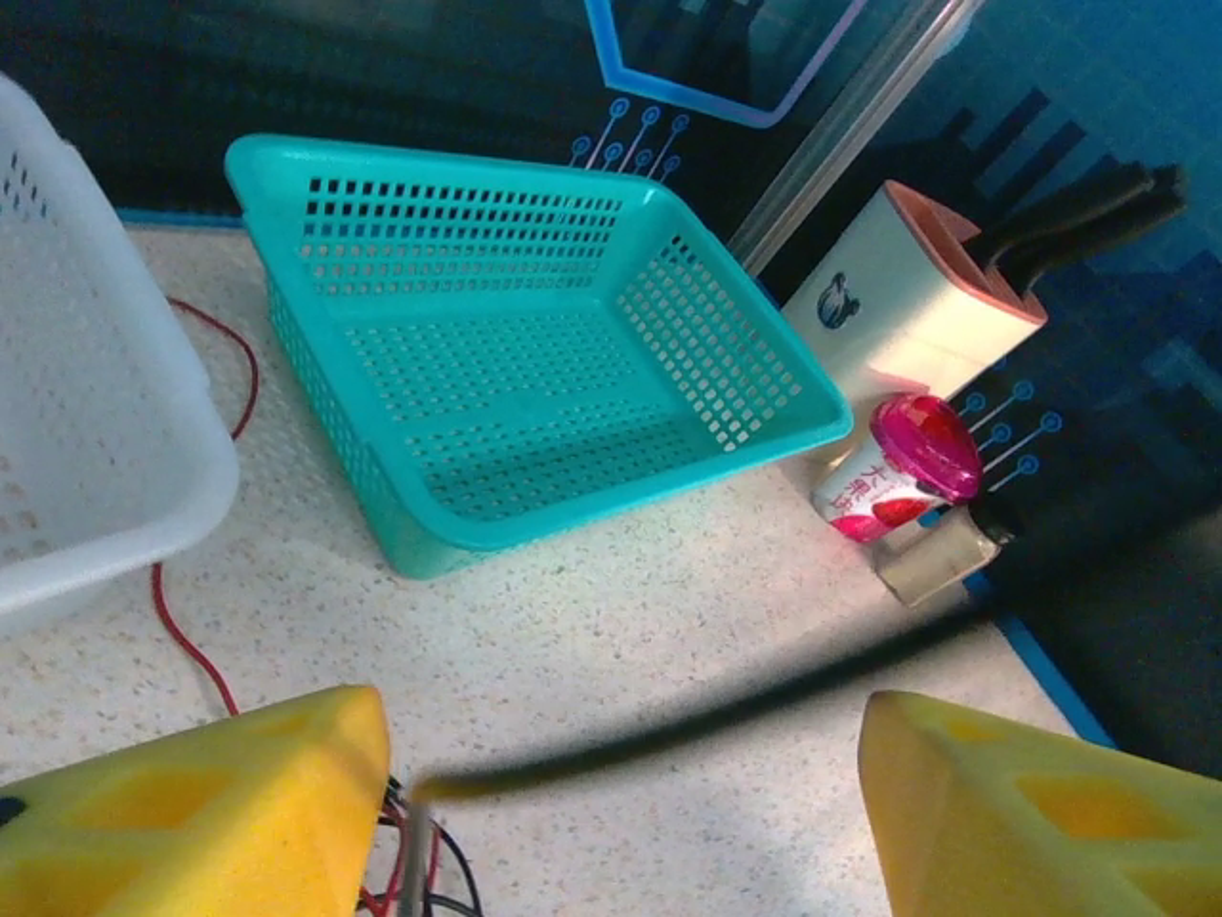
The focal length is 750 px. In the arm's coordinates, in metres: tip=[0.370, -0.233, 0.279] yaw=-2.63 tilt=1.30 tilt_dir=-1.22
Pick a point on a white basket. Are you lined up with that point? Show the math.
White basket: at (94, 438)
Spot straight below the gripper: below the image
Offset right in the image ≈ -0.130 m
Offset up in the image ≈ 0.175 m
Image right, in the arm's axes = (cos(yaw), sin(yaw)) = (cos(-2.63), sin(-2.63)) = (-0.872, -0.490)
Image up, in the arm's axes = (-sin(yaw), cos(yaw)) = (0.490, -0.872)
Move = offset right × image right + offset up × image up = -0.130 × (-0.872, -0.490) + 0.175 × (0.490, -0.872) = (0.199, -0.089) m
Target = tip + move = (0.370, -0.233) + (0.199, -0.089) = (0.569, -0.322) m
Distance to move = √(0.199² + (-0.089)²) = 0.218 m
Lined up (within 0.02 m)? 0.218 ≥ 0.02, so no
